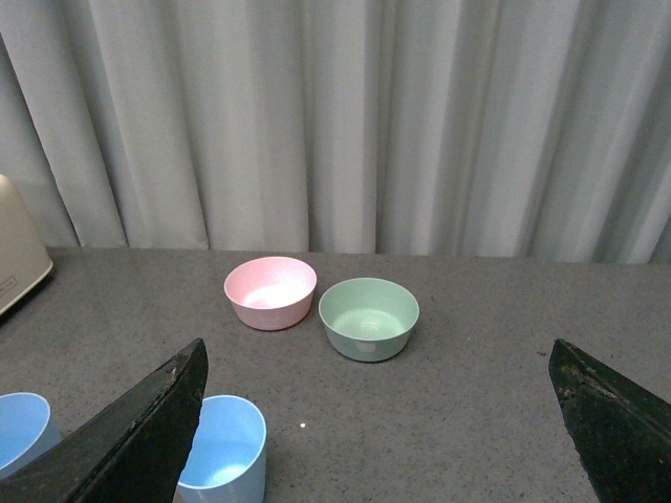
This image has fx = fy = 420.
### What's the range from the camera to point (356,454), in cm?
about 37.8 cm

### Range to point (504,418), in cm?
about 41.0 cm

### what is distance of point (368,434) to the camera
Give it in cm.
about 39.7 cm

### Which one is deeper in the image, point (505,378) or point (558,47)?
point (558,47)

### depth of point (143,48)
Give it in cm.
about 53.6 cm

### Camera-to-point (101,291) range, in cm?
about 60.3 cm

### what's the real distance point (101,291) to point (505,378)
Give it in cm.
about 55.4 cm

